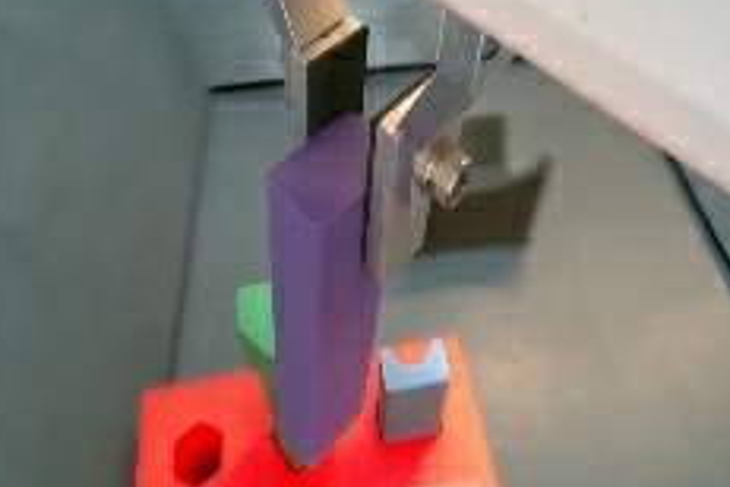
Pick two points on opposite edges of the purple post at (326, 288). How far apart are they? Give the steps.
Real size ≈ 3.2 cm
Opposite edges: (275, 292), (376, 286)
Size in the image = √((376 − 275)² + (292 − 286)²) = 101 px
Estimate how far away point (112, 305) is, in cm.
39.3
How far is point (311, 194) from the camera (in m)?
0.129
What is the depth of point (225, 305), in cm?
45.1
